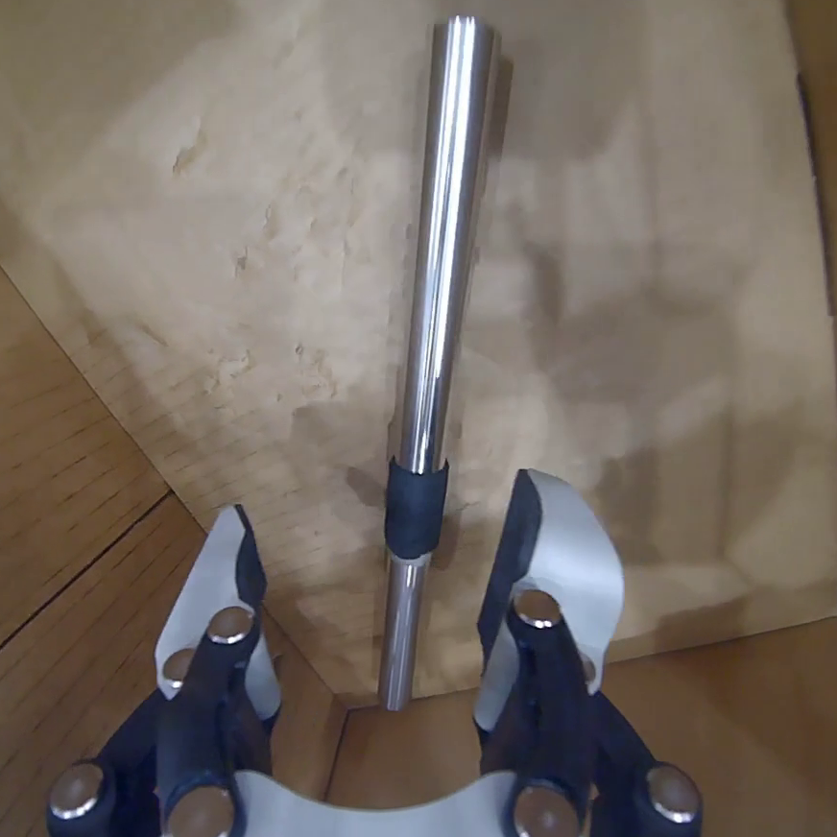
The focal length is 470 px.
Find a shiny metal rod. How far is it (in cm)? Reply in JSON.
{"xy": [433, 266], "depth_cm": 11.1}
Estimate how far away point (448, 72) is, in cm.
9.1
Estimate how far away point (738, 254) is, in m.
0.11
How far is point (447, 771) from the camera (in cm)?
18.9
